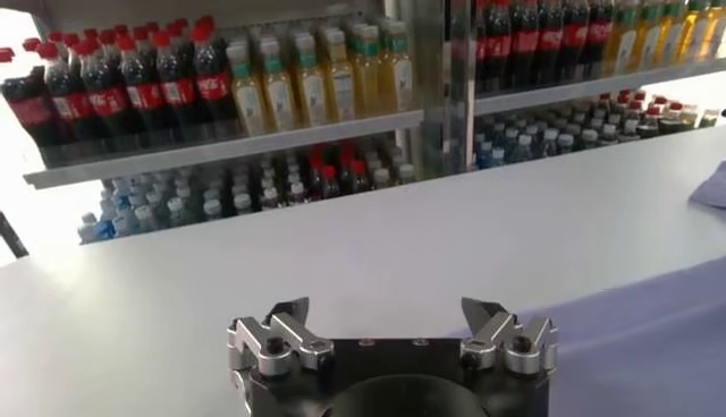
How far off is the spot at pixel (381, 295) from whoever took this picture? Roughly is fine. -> 0.27 metres.
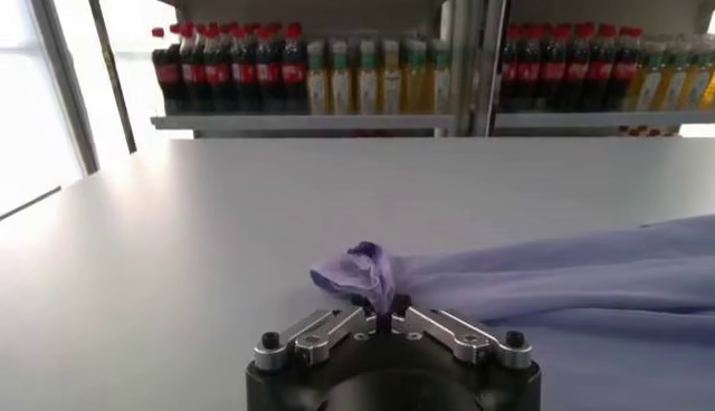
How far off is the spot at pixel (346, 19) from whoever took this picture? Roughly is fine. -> 1.31 metres.
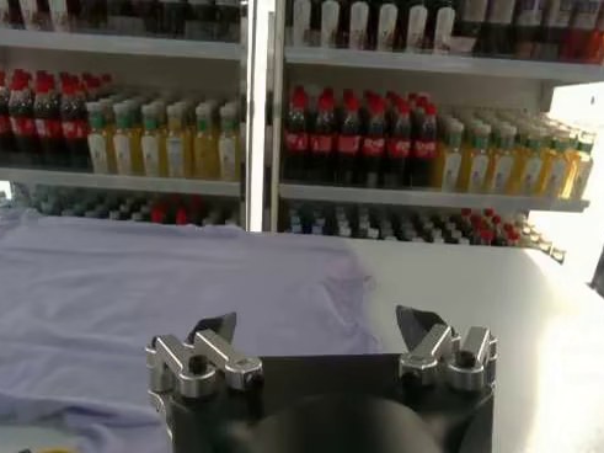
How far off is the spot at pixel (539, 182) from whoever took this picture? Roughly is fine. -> 1.15 metres.
